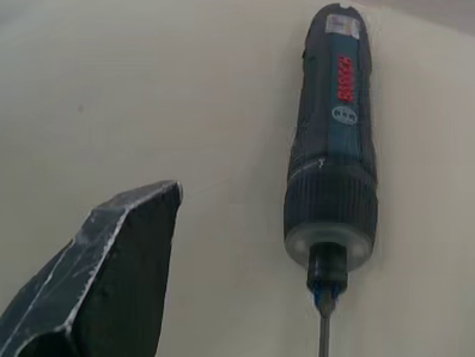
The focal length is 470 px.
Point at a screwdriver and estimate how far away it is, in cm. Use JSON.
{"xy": [330, 200], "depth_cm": 16.9}
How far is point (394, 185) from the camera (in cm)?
20.9
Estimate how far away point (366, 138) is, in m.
0.20
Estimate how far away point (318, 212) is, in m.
0.17
